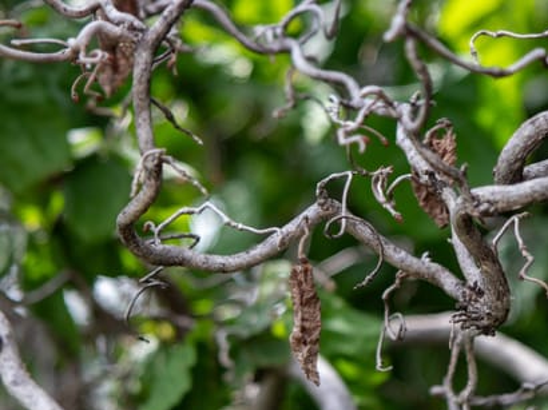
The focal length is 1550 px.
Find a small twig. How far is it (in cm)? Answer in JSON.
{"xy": [202, 210], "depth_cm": 78.0}
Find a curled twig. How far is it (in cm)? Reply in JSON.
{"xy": [523, 253], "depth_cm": 73.4}
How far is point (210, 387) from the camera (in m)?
1.168
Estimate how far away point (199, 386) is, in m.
1.168
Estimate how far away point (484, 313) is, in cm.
75.6
